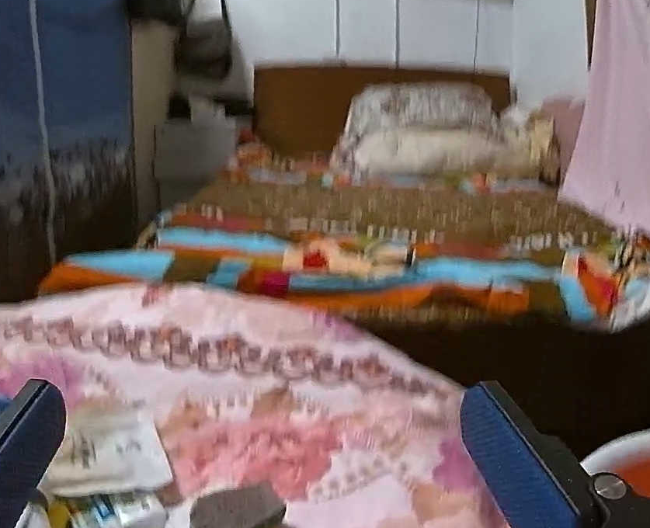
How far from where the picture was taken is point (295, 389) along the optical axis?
0.279 m

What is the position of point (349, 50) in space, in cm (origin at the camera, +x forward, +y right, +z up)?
(244.5, 16.2, 116.1)

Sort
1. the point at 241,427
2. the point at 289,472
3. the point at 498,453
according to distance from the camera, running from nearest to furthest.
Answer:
the point at 498,453 < the point at 289,472 < the point at 241,427

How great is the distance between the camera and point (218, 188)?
1.624 m

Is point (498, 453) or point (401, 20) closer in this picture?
point (498, 453)

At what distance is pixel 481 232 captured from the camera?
3.908ft

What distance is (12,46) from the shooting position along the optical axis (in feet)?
3.169

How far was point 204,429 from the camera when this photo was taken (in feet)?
0.795

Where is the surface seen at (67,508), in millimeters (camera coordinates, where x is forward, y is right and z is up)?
(166, -107, -109)

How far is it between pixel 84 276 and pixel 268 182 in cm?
121.9

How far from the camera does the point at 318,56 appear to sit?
2.459m

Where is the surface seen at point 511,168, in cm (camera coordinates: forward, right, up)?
(197.3, 83.1, 40.6)

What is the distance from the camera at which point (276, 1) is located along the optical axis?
2.366m

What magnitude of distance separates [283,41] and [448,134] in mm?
1101

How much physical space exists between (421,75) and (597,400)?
2.082m

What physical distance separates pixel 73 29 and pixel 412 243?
1.240 m

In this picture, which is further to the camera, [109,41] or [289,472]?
[109,41]

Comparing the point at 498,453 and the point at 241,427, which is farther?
the point at 241,427

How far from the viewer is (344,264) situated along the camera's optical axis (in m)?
0.910

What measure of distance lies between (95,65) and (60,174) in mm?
453

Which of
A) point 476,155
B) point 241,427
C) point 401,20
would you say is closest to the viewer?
point 241,427

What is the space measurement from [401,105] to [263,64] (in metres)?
0.845

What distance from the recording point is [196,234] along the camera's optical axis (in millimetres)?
977
